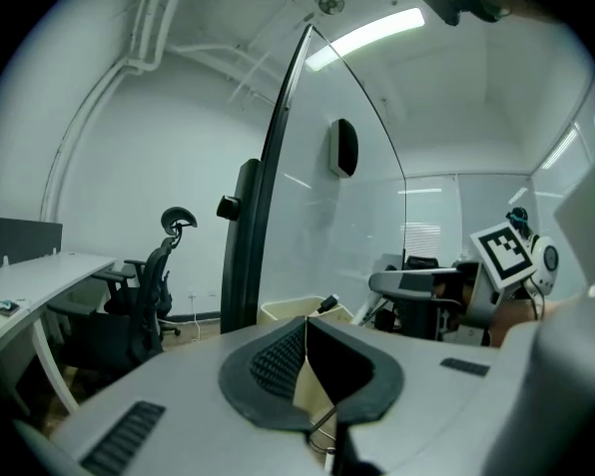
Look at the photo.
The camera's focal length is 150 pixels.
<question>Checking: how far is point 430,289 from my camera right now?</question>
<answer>0.4 ft.</answer>
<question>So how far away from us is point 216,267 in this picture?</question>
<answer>5.8 ft.</answer>
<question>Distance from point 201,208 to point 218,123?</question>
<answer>3.8 ft.</answer>
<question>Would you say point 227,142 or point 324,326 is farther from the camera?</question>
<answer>Point 227,142.</answer>
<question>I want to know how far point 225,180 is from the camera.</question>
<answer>5.8 ft.</answer>
